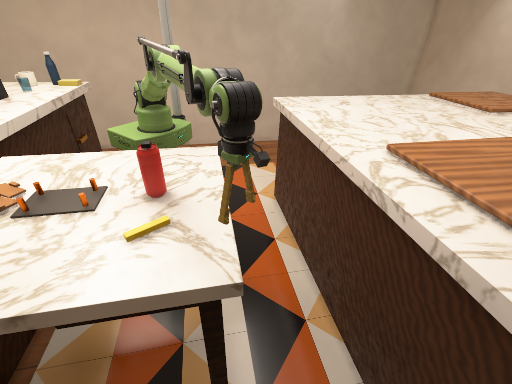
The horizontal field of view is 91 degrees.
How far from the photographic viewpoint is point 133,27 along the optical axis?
2.690 m

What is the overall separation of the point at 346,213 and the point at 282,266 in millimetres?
710

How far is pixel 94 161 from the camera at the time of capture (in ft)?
3.412

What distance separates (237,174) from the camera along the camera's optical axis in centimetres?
276.2

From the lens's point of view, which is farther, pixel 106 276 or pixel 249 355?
pixel 249 355

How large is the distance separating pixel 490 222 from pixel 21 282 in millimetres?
1170

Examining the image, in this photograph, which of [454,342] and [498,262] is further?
[454,342]

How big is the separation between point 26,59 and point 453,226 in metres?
3.857

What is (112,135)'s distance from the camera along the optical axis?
1.360 meters

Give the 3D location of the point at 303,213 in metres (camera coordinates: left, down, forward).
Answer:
(-0.320, 0.145, 1.694)

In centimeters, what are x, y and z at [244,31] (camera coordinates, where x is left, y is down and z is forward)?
(13.3, -185.7, 290.9)

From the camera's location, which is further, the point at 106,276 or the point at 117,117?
the point at 117,117

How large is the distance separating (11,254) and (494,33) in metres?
4.042

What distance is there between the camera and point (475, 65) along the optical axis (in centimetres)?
278.8

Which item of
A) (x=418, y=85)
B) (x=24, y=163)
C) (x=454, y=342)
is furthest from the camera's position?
(x=418, y=85)

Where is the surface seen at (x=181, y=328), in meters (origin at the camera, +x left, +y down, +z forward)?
(0.391, 0.717, 1.321)

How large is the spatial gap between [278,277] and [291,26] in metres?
2.867

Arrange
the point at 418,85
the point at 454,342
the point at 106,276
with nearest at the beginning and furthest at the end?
the point at 106,276 → the point at 454,342 → the point at 418,85

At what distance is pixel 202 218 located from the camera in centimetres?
74.2

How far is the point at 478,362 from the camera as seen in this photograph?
0.612 metres

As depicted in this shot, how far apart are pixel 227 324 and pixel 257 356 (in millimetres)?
223

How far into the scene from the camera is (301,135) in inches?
63.41

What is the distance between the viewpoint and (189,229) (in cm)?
70.0
